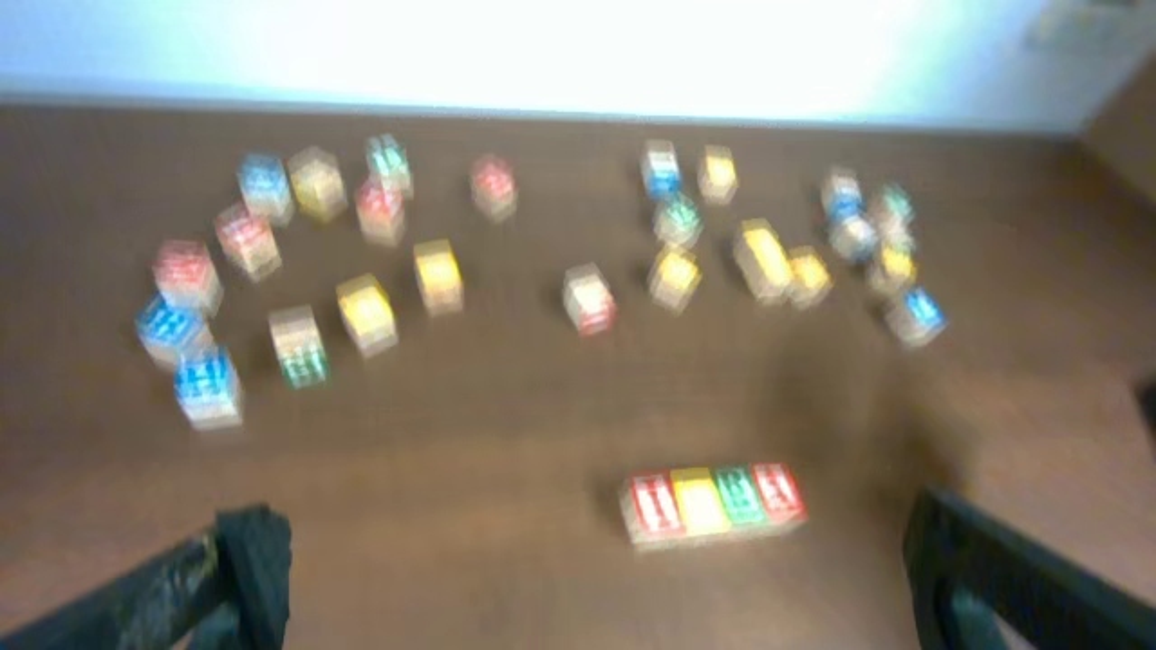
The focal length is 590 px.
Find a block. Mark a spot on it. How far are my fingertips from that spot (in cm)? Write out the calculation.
Where the fingertips would meet: pixel (574, 534), depth ~ 9.5 cm
Block: pixel (367, 315), depth ~ 44.6 cm
Ahead = object depth - fingertip depth = 44.6 - 9.5 = 35.1 cm
Right of the fingertips ~ -16.1 cm
Down from the fingertips ~ -4.2 cm
Total distance = sqrt(ahead**2 + right**2 + down**2) = sqrt(35.1**2 + (-16.1)**2 + (-4.2)**2) = 38.8 cm
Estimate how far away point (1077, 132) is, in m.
0.94
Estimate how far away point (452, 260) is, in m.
0.53
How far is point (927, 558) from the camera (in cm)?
8.5
